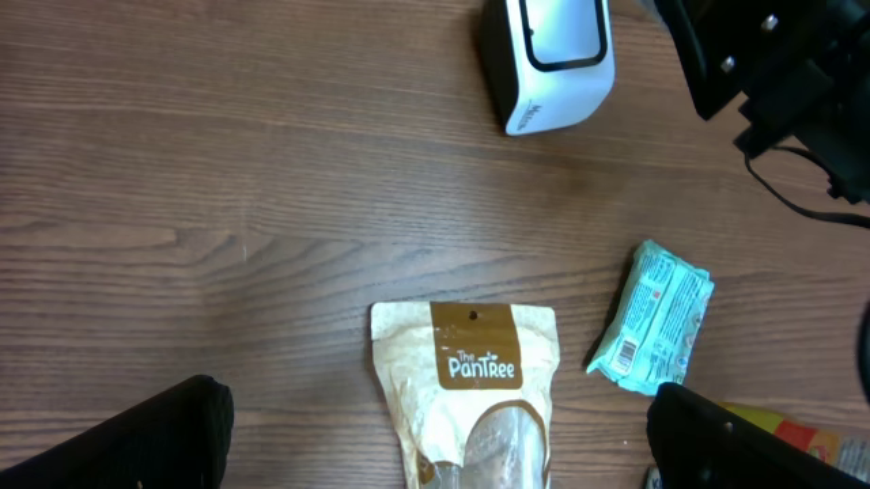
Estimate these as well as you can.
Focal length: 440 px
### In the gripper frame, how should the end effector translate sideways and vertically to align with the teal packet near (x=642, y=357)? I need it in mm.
Right: 168 mm; down: 168 mm

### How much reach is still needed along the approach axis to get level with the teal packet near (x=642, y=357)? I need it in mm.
211 mm

